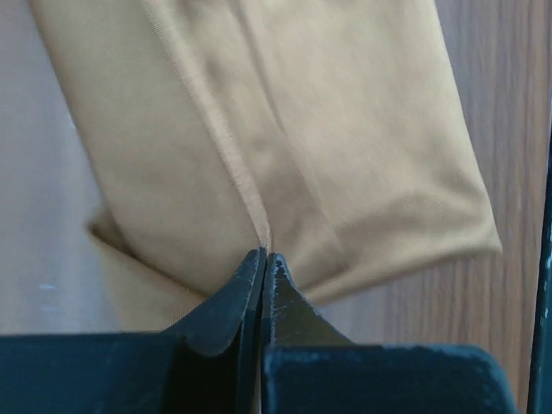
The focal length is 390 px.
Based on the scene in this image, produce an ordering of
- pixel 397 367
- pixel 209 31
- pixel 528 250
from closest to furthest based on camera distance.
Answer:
pixel 397 367, pixel 209 31, pixel 528 250

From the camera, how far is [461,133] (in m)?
0.18

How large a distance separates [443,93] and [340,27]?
5.7 centimetres

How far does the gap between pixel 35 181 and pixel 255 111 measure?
101mm

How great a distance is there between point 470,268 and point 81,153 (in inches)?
7.54

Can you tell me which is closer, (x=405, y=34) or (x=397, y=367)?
(x=397, y=367)

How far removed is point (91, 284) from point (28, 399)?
0.523 ft

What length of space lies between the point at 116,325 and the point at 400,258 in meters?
0.13

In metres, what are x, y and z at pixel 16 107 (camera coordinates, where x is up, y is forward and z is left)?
(0.043, 0.169, 0.112)

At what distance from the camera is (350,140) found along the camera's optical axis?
0.18 metres

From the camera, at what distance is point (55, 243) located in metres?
0.17

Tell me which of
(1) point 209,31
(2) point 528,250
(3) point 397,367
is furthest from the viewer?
(2) point 528,250

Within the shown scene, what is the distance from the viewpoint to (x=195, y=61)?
0.17 meters

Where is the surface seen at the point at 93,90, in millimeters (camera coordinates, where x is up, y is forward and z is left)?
(50, 168, 78)

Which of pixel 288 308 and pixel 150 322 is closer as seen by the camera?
pixel 288 308

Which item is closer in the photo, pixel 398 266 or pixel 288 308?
pixel 288 308

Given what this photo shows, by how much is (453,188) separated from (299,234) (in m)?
0.08

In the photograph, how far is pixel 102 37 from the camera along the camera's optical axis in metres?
0.17

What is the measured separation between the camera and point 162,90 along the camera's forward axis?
0.553ft

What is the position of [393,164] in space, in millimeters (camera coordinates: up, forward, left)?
(20, 179, -55)

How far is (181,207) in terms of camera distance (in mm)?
173

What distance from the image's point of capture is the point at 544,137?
0.19m

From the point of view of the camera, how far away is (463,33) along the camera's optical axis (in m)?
0.18
